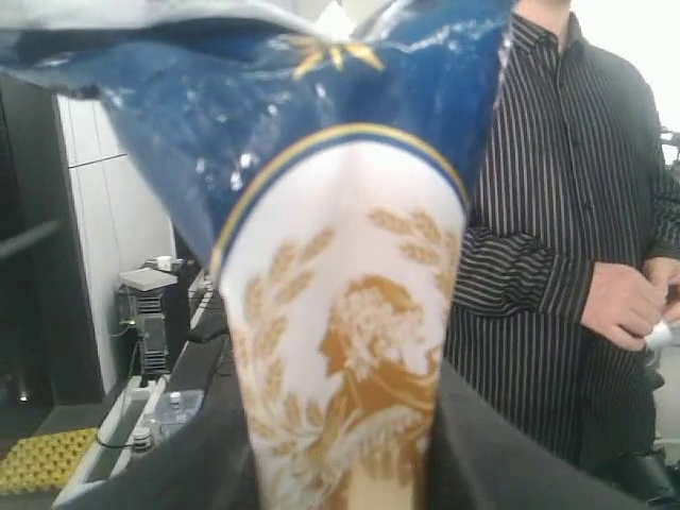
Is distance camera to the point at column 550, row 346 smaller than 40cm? Nope.
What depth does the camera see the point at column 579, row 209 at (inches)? 25.9
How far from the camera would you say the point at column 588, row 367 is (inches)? 27.4
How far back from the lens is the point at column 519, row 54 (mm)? 666
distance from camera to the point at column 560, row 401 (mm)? 693
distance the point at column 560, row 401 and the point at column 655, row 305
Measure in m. 0.178
